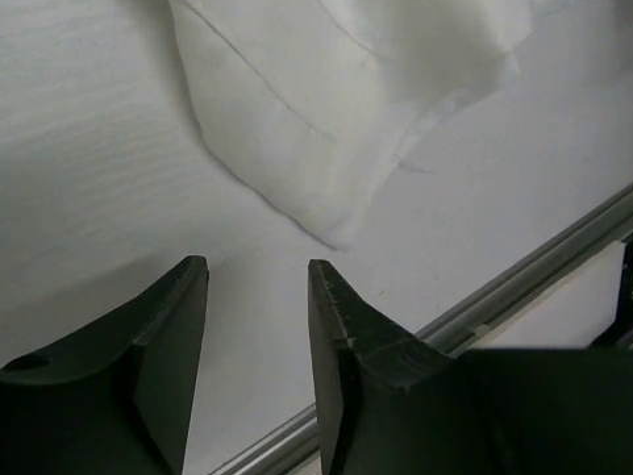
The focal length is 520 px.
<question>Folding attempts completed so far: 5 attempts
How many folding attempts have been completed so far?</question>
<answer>5 attempts.</answer>
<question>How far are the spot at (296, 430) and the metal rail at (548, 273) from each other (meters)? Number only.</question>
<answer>0.198</answer>
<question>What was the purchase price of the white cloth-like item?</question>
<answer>The photo cannot show this.</answer>
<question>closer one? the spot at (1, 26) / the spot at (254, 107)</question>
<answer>spot at (1, 26)</answer>
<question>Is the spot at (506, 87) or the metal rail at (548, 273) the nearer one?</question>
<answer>spot at (506, 87)</answer>
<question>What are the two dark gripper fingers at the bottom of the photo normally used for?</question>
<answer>They are normally used for grasping and holding objects.</answer>
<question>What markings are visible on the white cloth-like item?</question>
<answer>Thin, darker lines that look like creases or seams run across it.</answer>
